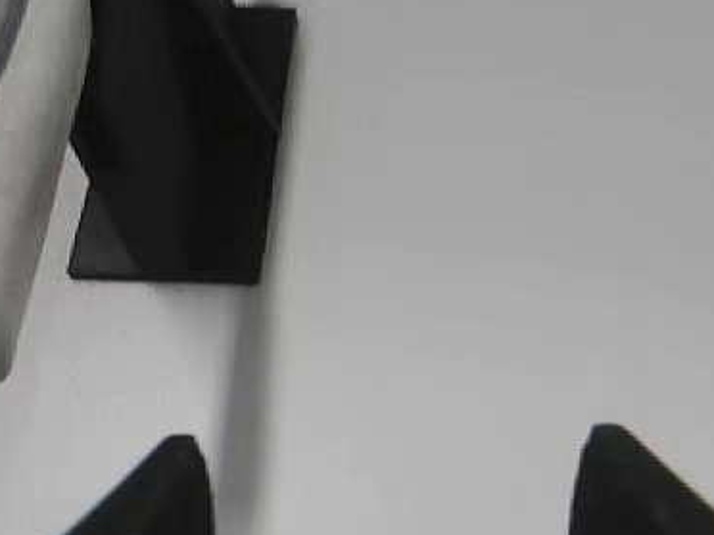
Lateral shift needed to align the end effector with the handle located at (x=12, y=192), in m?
left: 0.092 m
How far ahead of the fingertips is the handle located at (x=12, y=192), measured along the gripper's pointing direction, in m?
0.125 m
